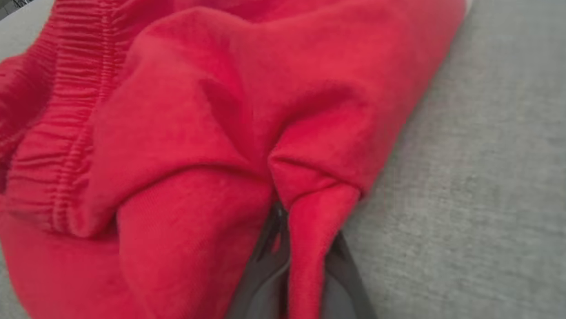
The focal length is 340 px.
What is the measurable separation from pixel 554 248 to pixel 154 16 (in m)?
0.140

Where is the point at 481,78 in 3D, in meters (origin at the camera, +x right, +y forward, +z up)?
(0.065, 0.111, 0.027)

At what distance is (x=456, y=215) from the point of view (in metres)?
0.086

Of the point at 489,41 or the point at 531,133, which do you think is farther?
the point at 489,41

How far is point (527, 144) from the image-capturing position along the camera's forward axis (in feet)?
0.296

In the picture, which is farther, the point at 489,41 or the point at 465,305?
the point at 489,41

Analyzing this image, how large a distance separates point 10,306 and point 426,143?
6.66 inches

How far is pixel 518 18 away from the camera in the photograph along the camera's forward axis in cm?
12.3

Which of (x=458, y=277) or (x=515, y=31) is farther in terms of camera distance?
(x=515, y=31)

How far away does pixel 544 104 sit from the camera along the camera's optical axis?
9.6 cm

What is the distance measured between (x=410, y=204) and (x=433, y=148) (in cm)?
2.1

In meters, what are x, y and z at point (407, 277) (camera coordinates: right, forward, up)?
(0.031, 0.082, -0.029)

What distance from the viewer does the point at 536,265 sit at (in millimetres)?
72

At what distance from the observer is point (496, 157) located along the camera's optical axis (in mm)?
91

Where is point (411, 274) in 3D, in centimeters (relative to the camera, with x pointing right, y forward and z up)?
(3.2, 8.2, -2.8)

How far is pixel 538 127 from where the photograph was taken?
9.2 centimetres

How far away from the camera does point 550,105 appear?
0.095 m

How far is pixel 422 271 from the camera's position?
8.1cm

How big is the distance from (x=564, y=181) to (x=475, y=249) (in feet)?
0.095

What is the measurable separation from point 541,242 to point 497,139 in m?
0.032
